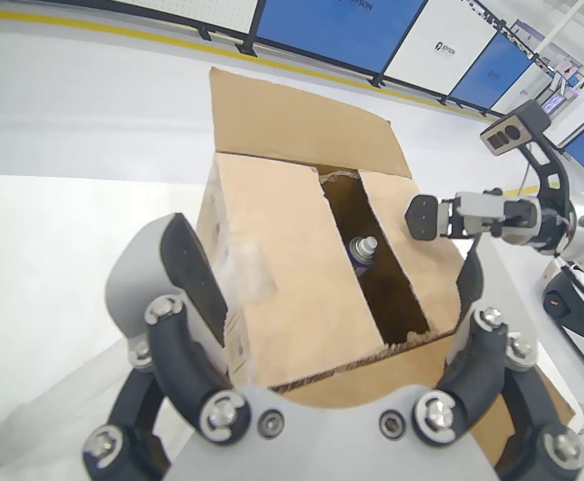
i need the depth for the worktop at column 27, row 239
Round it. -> 0.35 m, roughly.
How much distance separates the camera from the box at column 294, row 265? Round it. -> I'd estimate 0.27 m.
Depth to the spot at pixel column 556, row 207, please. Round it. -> Close to 0.27 m.
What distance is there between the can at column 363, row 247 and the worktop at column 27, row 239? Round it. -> The distance is about 0.39 m.
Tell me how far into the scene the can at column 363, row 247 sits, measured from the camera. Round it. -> Approximately 0.38 m.
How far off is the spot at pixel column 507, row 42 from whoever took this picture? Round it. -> I'd estimate 2.93 m.
